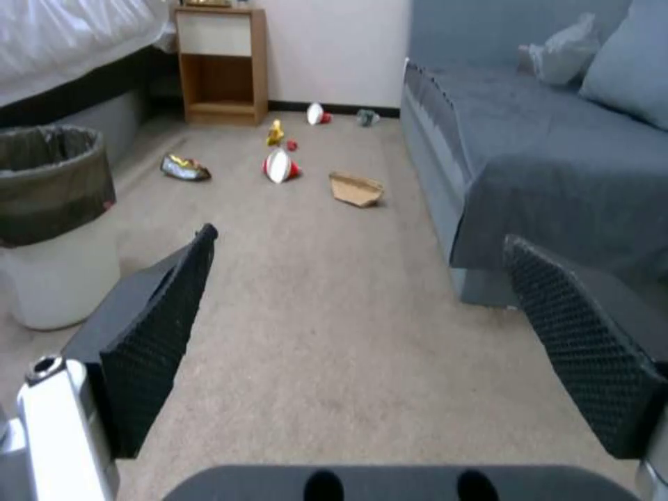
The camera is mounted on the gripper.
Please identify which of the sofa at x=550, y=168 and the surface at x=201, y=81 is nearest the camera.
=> The sofa at x=550, y=168, by the look of it.
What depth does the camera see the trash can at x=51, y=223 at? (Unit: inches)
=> That's 23.6 in.
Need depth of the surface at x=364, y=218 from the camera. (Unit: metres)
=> Approximately 1.085 m.
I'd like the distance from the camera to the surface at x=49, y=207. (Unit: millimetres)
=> The camera is 591 mm from the surface at x=49, y=207.
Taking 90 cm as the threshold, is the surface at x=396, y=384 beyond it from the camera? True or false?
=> false
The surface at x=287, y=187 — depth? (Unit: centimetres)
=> Roughly 124.5 cm from the viewpoint.
